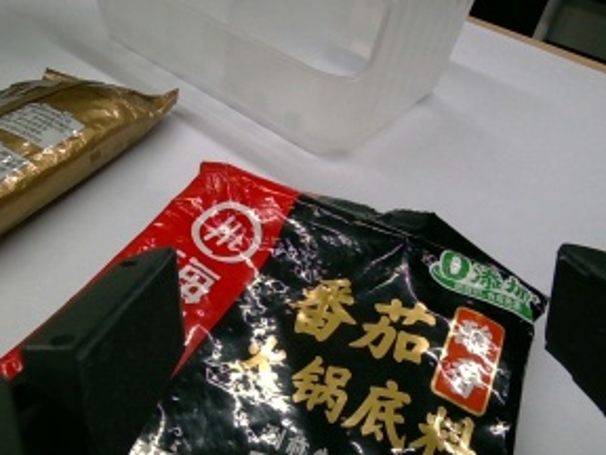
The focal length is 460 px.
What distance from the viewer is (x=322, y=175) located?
248 millimetres

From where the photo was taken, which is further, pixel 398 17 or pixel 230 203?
pixel 398 17

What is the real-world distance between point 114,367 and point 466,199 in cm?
21.4

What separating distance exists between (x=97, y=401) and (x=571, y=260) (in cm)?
8.5

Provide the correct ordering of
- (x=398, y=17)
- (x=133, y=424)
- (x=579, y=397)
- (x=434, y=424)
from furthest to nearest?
(x=398, y=17) > (x=579, y=397) > (x=434, y=424) > (x=133, y=424)

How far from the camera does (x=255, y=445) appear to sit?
0.125 meters

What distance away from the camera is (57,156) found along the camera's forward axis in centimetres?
20.1

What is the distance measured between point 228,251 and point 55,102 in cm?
12.1

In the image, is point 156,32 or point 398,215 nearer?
point 398,215

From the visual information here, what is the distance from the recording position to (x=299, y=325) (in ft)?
0.497

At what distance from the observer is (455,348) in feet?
0.457

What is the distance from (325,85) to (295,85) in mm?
19

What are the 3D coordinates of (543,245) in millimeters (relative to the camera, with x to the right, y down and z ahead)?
(121, 9, 224)

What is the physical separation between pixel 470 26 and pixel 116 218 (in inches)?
14.28

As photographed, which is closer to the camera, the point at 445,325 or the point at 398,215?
the point at 445,325

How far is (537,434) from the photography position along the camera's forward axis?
0.156m

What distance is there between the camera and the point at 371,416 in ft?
0.422

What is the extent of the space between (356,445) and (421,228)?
9.2 cm

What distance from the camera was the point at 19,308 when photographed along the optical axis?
177 millimetres

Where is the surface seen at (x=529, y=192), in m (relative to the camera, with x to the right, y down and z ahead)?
(0.128, -0.020, 0.252)

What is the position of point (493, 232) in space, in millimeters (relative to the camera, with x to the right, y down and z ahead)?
(97, 3, 227)

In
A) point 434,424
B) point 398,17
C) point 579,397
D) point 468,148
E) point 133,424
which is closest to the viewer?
point 133,424

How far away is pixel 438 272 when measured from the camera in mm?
158
